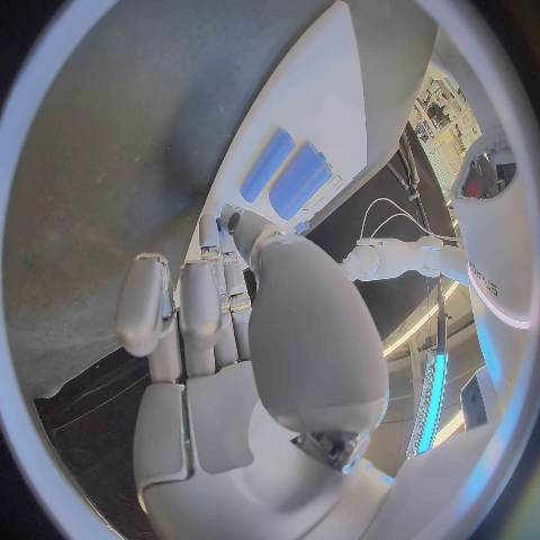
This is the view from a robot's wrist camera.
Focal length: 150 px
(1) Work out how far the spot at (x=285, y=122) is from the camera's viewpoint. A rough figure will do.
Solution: About 8 cm from the camera.
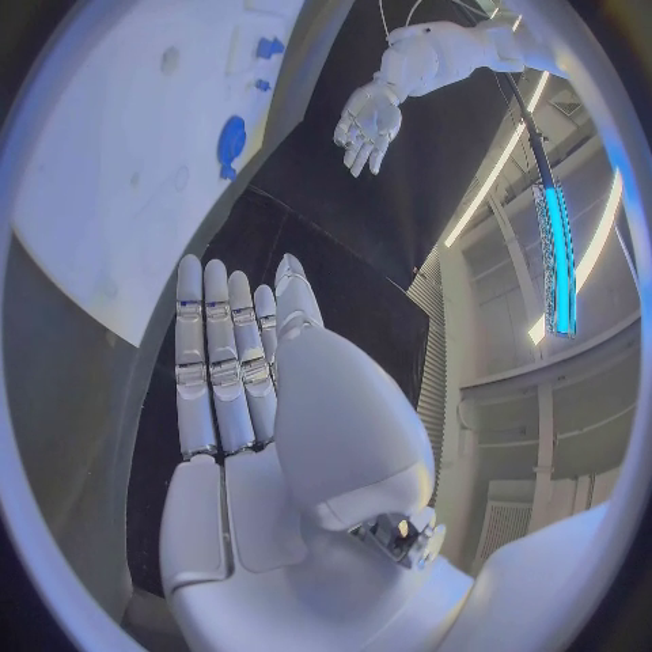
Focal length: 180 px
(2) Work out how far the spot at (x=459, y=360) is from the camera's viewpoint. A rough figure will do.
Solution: About 150 cm from the camera.
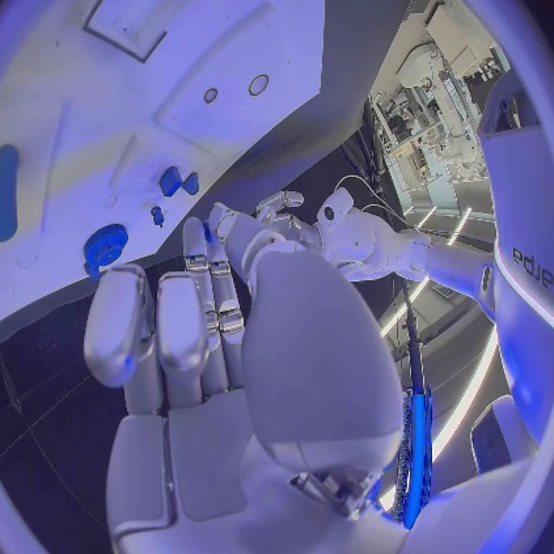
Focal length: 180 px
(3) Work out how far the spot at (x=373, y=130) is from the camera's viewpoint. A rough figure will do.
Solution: About 50 cm from the camera.
